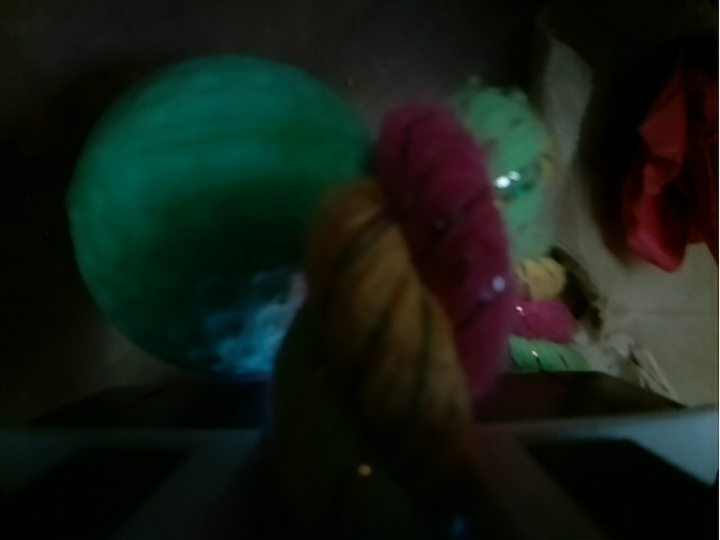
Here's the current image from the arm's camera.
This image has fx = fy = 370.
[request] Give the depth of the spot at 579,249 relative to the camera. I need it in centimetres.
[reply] 7.6 centimetres
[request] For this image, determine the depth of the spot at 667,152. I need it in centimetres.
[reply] 5.8 centimetres
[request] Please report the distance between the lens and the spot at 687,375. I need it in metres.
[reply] 0.083 metres
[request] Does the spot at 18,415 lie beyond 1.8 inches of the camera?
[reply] Yep
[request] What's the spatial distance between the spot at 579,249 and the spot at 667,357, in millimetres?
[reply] 39 millimetres
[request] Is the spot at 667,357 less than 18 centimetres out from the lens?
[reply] Yep
